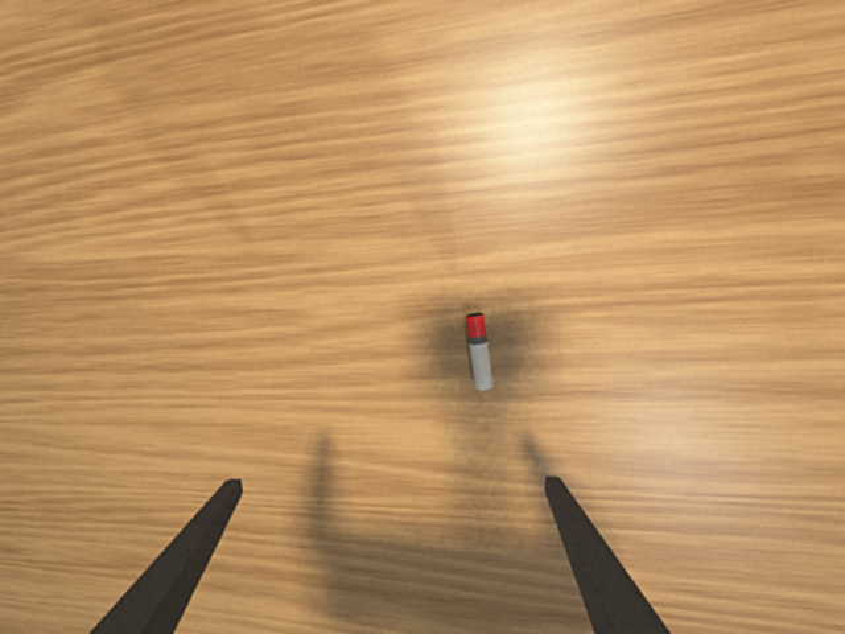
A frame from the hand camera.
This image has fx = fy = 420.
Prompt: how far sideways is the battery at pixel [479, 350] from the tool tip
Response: It comes to 4.3 cm right.

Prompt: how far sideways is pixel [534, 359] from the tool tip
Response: It comes to 7.5 cm right.

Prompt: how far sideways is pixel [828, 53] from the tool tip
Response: It comes to 18.8 cm right.

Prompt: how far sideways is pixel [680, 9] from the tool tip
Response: It comes to 12.7 cm right.

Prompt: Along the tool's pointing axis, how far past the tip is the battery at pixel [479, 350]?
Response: Approximately 9.8 cm.

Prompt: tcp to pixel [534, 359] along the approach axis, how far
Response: Something like 10.2 cm.

